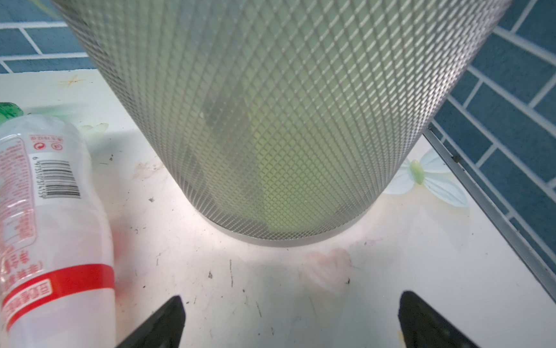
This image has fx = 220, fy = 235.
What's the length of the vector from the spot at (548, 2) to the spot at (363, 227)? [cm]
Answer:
Roughly 25.5 centimetres
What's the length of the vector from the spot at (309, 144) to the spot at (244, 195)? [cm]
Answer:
Roughly 5.2 centimetres
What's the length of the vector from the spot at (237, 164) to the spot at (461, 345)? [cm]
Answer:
Roughly 10.0 centimetres
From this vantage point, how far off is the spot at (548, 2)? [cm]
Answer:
Roughly 18.8 centimetres
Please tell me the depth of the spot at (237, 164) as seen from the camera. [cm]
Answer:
Roughly 10.4 centimetres
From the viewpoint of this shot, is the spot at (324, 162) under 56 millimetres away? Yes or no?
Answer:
No
